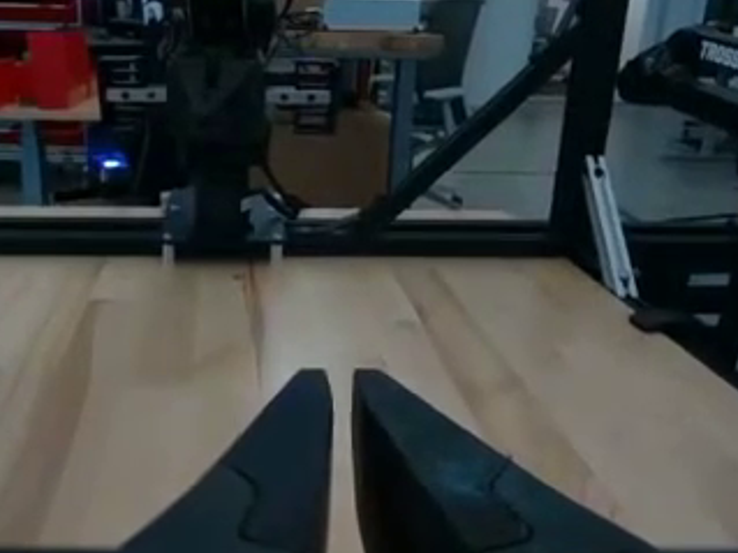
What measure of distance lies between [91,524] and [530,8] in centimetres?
598.9

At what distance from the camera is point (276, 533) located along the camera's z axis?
6.1cm

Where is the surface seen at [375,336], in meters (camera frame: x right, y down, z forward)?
(0.004, 0.047, 0.592)

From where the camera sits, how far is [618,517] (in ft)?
1.327

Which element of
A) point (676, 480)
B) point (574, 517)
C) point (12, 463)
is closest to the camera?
point (574, 517)

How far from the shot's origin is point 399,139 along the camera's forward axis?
2.599 meters

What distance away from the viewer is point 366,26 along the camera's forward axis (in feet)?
7.924

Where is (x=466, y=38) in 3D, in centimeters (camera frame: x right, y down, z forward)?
(47.3, -118.9, 382.1)

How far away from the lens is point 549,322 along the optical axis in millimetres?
648

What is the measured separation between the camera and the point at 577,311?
2.219 feet

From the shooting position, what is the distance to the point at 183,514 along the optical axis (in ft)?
0.204

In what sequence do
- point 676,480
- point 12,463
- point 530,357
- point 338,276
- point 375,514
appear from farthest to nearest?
1. point 338,276
2. point 530,357
3. point 676,480
4. point 12,463
5. point 375,514

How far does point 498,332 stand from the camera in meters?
0.617

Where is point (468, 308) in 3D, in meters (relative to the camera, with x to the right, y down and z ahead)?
(0.084, 0.028, 0.662)

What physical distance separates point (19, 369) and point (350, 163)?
7.187 feet

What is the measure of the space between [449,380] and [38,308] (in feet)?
1.099

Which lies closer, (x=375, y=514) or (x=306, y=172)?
(x=375, y=514)

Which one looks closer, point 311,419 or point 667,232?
point 311,419

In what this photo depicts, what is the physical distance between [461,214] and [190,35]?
468 millimetres

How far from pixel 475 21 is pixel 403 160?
1559 mm

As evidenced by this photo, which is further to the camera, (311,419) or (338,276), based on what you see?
(338,276)

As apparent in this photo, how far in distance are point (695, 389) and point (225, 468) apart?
0.537 metres

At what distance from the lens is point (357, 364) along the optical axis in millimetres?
540
